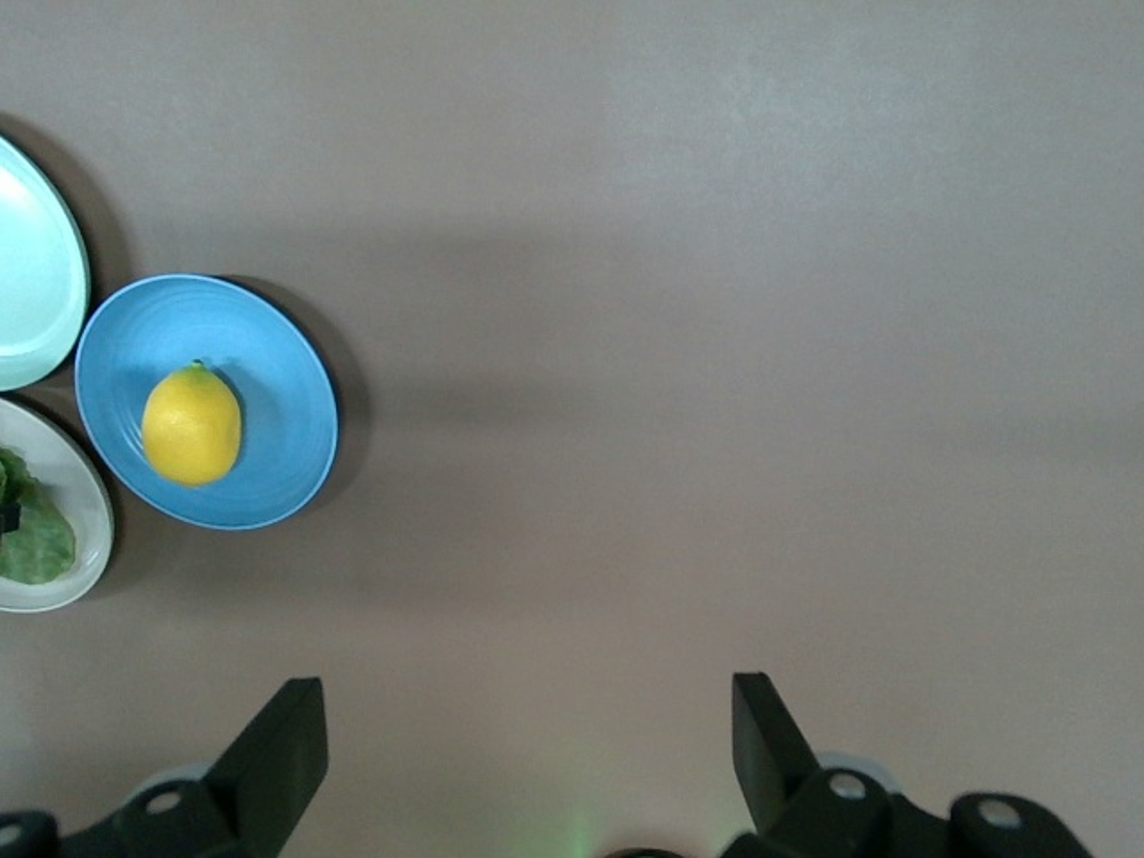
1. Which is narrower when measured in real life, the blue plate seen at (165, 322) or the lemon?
lemon
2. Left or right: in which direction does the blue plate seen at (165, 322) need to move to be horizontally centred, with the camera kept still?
right
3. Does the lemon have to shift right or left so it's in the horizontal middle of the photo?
right
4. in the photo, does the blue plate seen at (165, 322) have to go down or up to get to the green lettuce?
down
